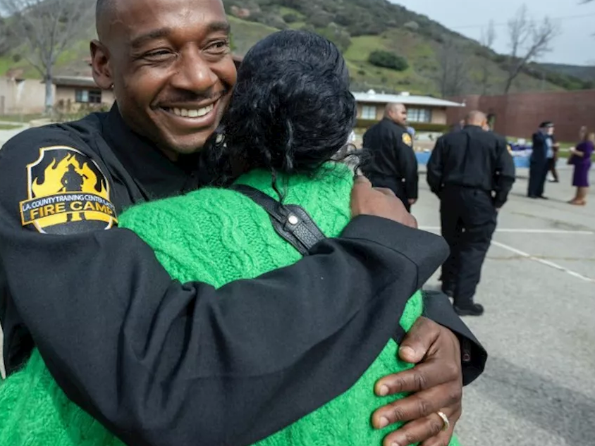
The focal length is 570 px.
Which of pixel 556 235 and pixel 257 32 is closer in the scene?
pixel 556 235

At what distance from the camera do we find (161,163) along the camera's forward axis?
4.52ft

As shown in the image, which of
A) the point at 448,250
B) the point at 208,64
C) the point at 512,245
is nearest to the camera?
the point at 448,250

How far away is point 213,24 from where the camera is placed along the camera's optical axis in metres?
1.25

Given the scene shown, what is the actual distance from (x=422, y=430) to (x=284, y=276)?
0.41 m

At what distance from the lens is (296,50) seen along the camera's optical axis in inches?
43.1

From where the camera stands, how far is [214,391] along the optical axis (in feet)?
2.65

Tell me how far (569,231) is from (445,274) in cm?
528

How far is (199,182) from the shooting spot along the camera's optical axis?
1.42 m

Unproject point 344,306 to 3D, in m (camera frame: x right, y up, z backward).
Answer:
(0.07, -0.13, -0.88)

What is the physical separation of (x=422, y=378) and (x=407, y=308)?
0.12 meters

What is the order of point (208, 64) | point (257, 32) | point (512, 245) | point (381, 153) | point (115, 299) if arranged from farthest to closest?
point (257, 32) → point (512, 245) → point (381, 153) → point (208, 64) → point (115, 299)

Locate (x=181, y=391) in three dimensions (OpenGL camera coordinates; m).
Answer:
(-0.16, -0.23, -0.79)

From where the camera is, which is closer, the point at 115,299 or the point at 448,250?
the point at 115,299

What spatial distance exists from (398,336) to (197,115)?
0.67 metres

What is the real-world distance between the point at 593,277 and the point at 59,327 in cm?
752

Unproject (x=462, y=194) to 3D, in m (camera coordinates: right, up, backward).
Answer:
(1.67, 0.30, -5.96)

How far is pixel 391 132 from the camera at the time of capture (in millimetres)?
6837

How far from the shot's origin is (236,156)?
114 centimetres

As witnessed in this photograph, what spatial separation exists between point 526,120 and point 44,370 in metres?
49.0

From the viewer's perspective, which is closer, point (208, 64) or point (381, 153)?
point (208, 64)

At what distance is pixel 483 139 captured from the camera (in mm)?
6092

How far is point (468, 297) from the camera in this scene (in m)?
5.63
